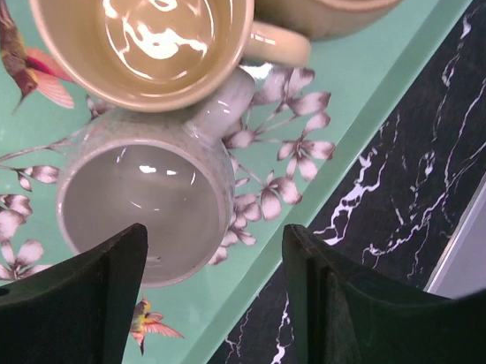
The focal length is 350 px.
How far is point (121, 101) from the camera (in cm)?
13.6
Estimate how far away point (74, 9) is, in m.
0.15
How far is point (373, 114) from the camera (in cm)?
24.5
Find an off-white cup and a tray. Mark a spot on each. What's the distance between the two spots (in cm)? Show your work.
Off-white cup: at (66, 2), depth ≈ 14.2 cm
Tray: at (330, 105), depth ≈ 24.7 cm
Offset in the image plane ≈ 13.9 cm
Depth offset = 24.7 - 14.2 = 10.5 cm
Straight-line distance = √(offset in the image plane² + depth offset²) = √(13.9² + 10.5²) = 17.4 cm
